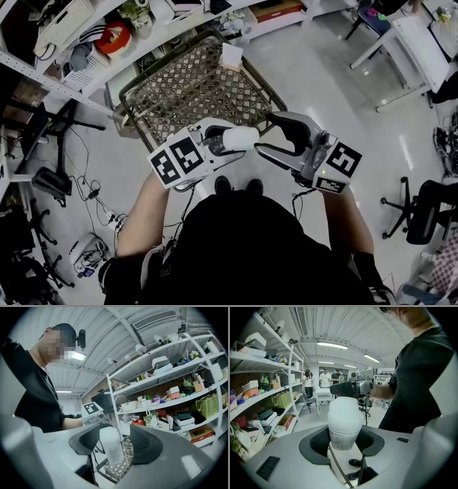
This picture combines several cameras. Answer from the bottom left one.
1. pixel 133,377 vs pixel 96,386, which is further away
Pixel 96,386, by depth.
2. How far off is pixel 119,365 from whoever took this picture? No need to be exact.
Approximately 1.8 metres.
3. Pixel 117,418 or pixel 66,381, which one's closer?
Pixel 117,418.
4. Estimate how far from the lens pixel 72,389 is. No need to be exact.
It's about 2.9 metres away.
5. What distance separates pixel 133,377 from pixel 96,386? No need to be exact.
It comes to 2.0 metres.
